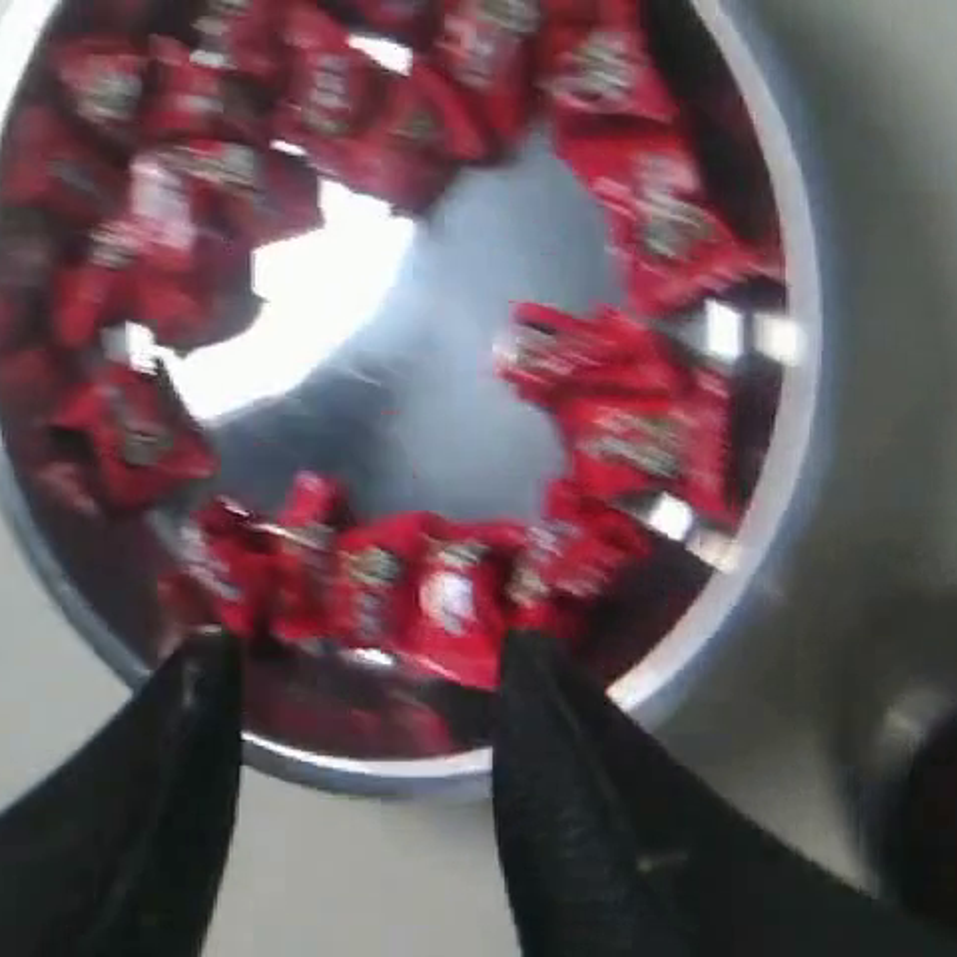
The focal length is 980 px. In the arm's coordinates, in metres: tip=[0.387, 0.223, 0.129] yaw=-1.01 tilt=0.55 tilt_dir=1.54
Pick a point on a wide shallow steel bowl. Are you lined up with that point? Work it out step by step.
Wide shallow steel bowl: at (361, 379)
Spot straight below the gripper: (609, 546)
Gap right in the picture ≈ -0.073 m
Gap up in the picture ≈ 0.039 m
Picture right, in the arm's axes = (cos(yaw), sin(yaw)) = (cos(-1.01), sin(-1.01)) = (0.532, -0.847)
Picture up, in the arm's axes = (-sin(yaw), cos(yaw)) = (0.847, 0.532)
Move = gap right × picture right + gap up × picture up = -0.073 × (0.532, -0.847) + 0.039 × (0.847, 0.532) = (-0.006, 0.083) m
New position = tip + move = (0.387, 0.223) + (-0.006, 0.083) = (0.381, 0.306) m
Length of the move = √((-0.006)² + 0.083²) = 0.083 m
Lined up (within 0.02 m)? 0.083 ≥ 0.02, so no
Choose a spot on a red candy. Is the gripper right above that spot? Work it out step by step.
Red candy: at (148, 449)
Spot straight below the gripper: (609, 546)
Gap right in the picture ≈ -0.134 m
Gap up in the picture ≈ 0.017 m
Picture right, in the arm's axes = (cos(yaw), sin(yaw)) = (cos(-1.01), sin(-1.01)) = (0.532, -0.847)
Picture up, in the arm's axes = (-sin(yaw), cos(yaw)) = (0.847, 0.532)
Move = gap right × picture right + gap up × picture up = -0.134 × (0.532, -0.847) + 0.017 × (0.847, 0.532) = (-0.057, 0.123) m
New position = tip + move = (0.387, 0.223) + (-0.057, 0.123) = (0.330, 0.346) m
Length of the move = √((-0.057)² + 0.123²) = 0.136 m
Lined up (within 0.02 m)? 0.136 ≥ 0.02, so no
